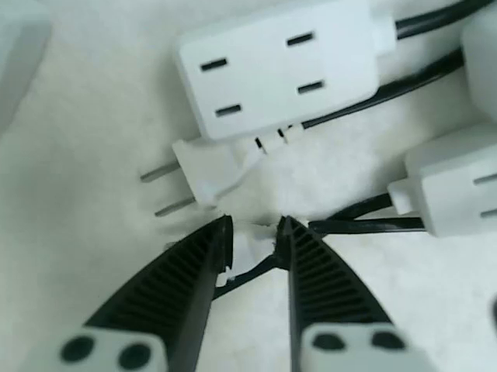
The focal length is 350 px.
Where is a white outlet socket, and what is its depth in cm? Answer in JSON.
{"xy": [280, 66], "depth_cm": 10.0}
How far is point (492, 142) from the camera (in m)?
0.11
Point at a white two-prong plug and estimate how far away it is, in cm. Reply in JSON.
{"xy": [203, 167], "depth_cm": 12.5}
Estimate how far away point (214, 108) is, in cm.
10.6
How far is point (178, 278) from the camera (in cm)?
9.9
